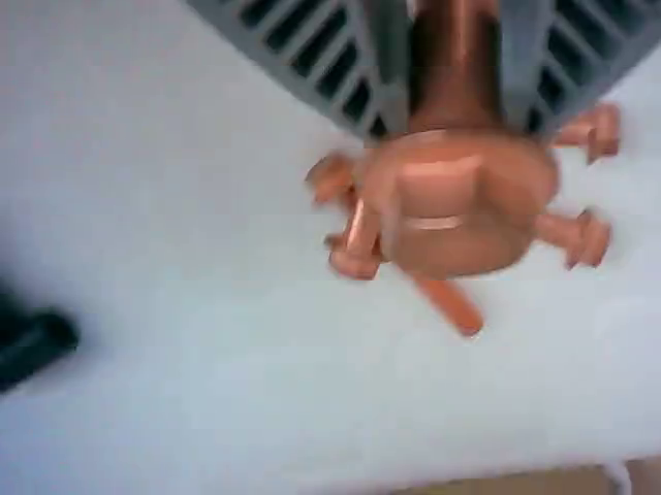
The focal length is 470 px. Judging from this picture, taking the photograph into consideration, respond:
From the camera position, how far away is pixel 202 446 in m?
0.28

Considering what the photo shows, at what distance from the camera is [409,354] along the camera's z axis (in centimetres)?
28.9

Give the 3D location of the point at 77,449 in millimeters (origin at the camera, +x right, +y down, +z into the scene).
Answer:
(-150, 119, 278)

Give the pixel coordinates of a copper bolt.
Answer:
(454,201)

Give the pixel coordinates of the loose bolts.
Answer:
[584, 235]

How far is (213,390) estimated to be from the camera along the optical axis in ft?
0.94

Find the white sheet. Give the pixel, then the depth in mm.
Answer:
(207,309), 309 mm

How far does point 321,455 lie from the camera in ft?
0.88

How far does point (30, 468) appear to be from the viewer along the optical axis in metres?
0.27

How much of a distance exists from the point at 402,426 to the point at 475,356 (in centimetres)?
6.2

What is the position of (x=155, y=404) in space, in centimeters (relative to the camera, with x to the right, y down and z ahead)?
(-10.7, 9.5, 28.6)

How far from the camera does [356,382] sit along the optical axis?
11.19 inches

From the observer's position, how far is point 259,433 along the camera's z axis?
0.904 ft

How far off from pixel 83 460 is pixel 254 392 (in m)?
0.11

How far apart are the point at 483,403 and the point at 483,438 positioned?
0.063 ft

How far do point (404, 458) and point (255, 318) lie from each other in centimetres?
12.3

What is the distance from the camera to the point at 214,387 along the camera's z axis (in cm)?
28.9
